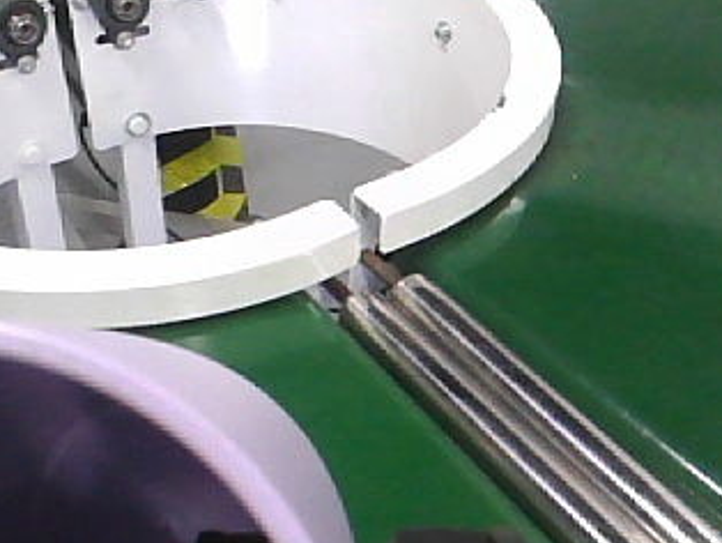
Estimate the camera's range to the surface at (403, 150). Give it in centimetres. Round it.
118 centimetres from the camera.

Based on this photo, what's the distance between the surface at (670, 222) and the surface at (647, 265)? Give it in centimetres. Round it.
6 centimetres

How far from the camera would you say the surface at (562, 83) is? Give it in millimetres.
Roughly 964 millimetres.

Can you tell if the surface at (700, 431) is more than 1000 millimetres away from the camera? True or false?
false

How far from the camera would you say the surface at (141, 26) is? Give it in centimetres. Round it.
I'd say 115 centimetres.

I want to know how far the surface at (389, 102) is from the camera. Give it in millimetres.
About 1169 millimetres.

